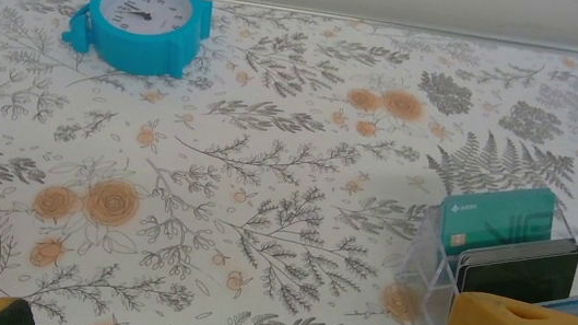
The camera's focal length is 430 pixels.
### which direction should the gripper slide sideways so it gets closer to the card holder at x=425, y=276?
Right

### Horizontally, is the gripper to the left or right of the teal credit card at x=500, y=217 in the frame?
Left

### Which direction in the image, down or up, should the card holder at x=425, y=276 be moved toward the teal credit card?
Up

